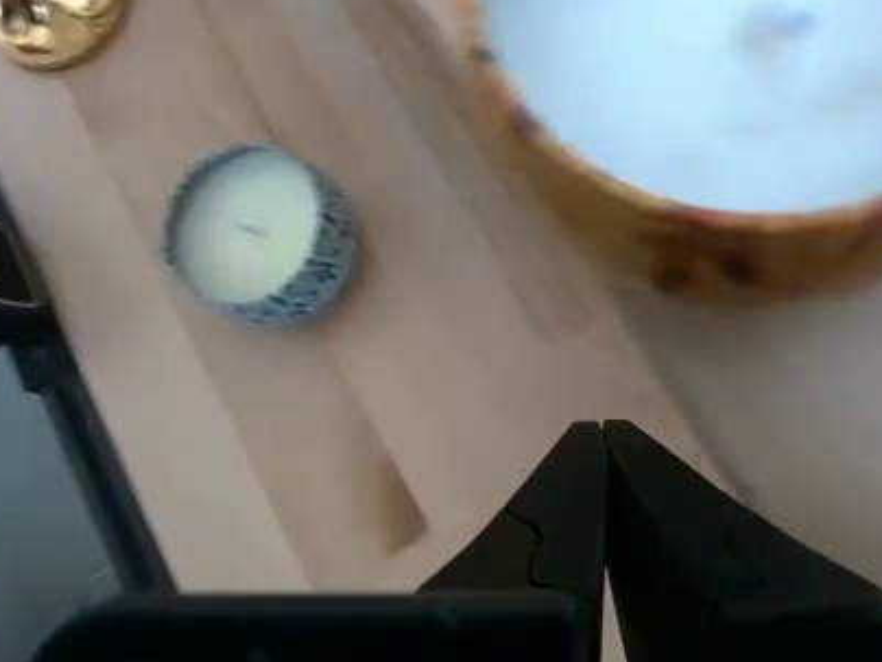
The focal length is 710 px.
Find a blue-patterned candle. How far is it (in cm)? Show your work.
Position in the image: (260, 226)
Opposite edges: (177, 194), (347, 279)
Span in the image = sqrt((347 - 177)**2 + (279 - 194)**2) = 190 px
Actual span ~ 6.6 cm
Depth = focal length * actual span / span in the image = 710 * 6.6 / 190 = 24.7 cm
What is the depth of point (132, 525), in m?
0.261
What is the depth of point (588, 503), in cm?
7.5
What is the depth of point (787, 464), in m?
0.228
